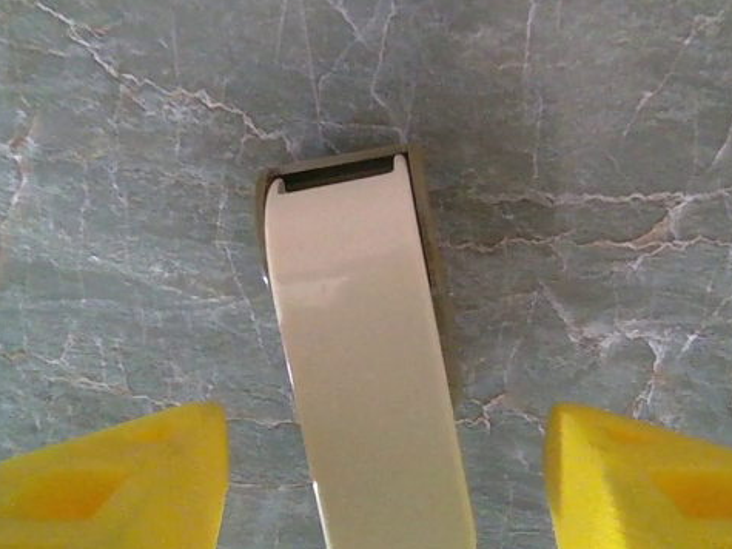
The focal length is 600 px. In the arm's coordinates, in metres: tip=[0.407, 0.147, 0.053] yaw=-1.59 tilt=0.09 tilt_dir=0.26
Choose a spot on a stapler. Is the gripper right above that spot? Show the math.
Stapler: at (345, 232)
Where the gripper would land: (387, 431)
Offset right in the image ≈ -0.006 m
Offset up in the image ≈ 0.032 m
Image right, in the arm's axes = (cos(yaw), sin(yaw)) = (cos(-1.59), sin(-1.59)) = (-0.019, -1.000)
Image up, in the arm's axes = (-sin(yaw), cos(yaw)) = (1.000, -0.019)
Move = offset right × image right + offset up × image up = -0.006 × (-0.019, -1.000) + 0.032 × (1.000, -0.019) = (0.032, 0.005) m
New position = tip + move = (0.407, 0.147) + (0.032, 0.005) = (0.439, 0.152) m
Distance to move = √(0.032² + 0.005²) = 0.032 m
Lined up (within 0.02 m)? 0.032 ≥ 0.02, so no
